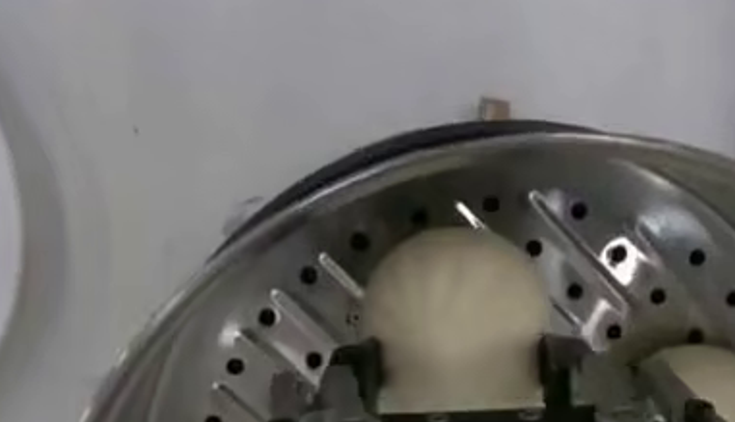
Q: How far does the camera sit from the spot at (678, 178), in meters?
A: approx. 0.23 m
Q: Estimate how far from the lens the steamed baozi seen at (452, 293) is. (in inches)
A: approx. 9 in
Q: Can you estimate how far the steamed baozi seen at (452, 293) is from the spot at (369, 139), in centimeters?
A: approx. 18 cm
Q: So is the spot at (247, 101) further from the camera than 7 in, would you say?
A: yes
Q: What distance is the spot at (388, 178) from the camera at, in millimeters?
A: approx. 168 mm
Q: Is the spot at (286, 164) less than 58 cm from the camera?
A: yes
